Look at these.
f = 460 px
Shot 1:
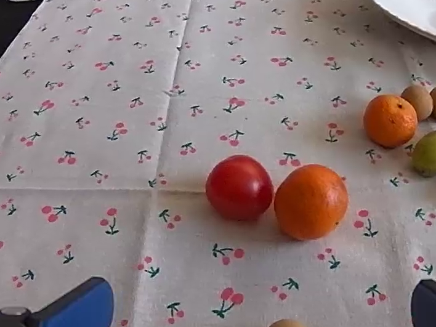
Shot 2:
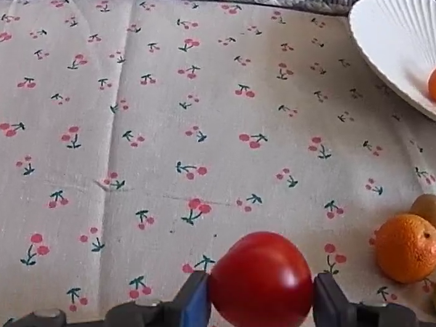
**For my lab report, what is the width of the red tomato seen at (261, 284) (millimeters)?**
roughly 34 millimetres

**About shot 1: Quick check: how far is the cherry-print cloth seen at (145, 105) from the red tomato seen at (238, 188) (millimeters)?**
roughly 133 millimetres

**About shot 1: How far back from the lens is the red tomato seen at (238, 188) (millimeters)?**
roughly 257 millimetres

